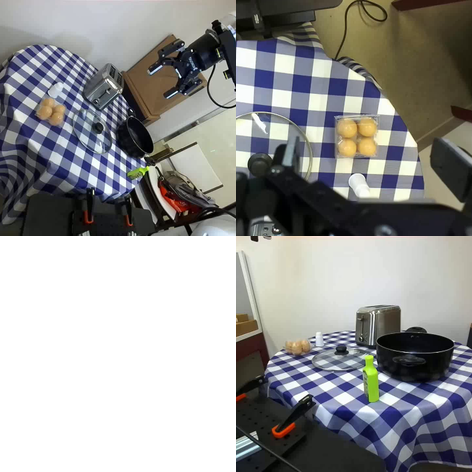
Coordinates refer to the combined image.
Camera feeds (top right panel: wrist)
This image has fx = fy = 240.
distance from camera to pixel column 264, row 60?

Estimated at 52.4 cm.

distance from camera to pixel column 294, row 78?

Estimated at 54.8 cm.

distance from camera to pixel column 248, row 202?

Estimated at 9.0 cm.

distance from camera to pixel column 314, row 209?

Estimated at 8.4 cm.

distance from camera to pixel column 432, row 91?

Estimated at 149.5 cm.

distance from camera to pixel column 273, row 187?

Estimated at 10.3 cm.

